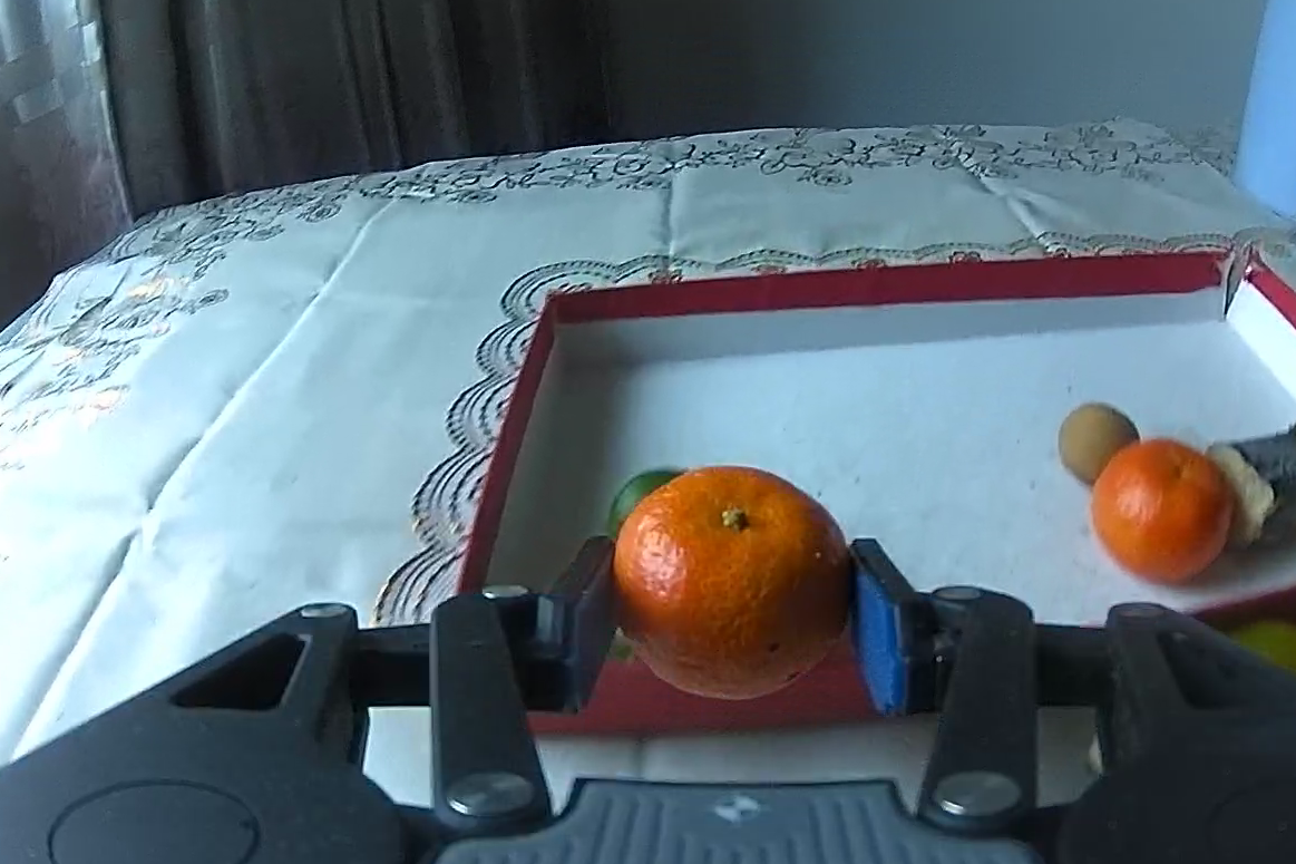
**Could you tell me the width of the big orange mandarin at pixel (x=731, y=564)?**
3.9 centimeters

**Which object lies further away from the lens, the big orange mandarin at pixel (x=731, y=564) or the red-rimmed white tray?**
the red-rimmed white tray

